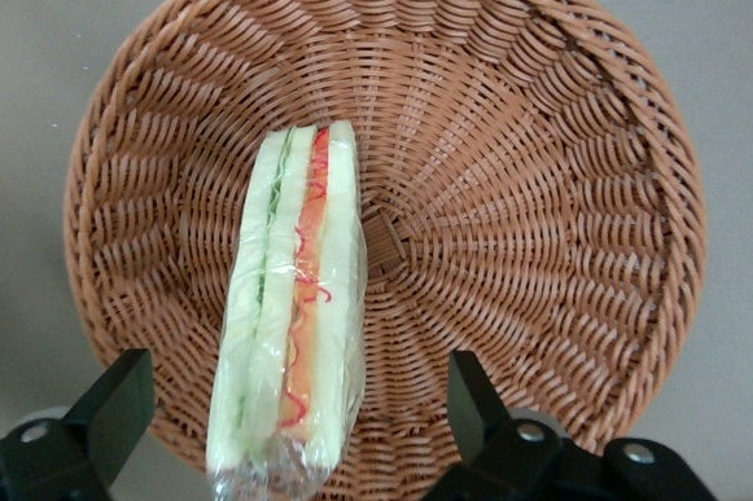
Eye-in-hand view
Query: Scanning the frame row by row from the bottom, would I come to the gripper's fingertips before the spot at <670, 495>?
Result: No.
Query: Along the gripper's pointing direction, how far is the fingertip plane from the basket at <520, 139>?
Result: Something like 10.1cm.
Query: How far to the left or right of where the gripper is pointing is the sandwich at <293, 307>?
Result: I'd say 0.6cm to the left.
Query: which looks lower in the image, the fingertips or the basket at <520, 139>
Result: In the image, the fingertips appear lower than the basket at <520, 139>.
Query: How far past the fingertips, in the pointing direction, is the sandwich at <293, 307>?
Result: The sandwich at <293, 307> is 3.3cm ahead.
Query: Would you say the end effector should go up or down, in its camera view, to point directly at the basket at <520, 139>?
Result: Up, in the image.
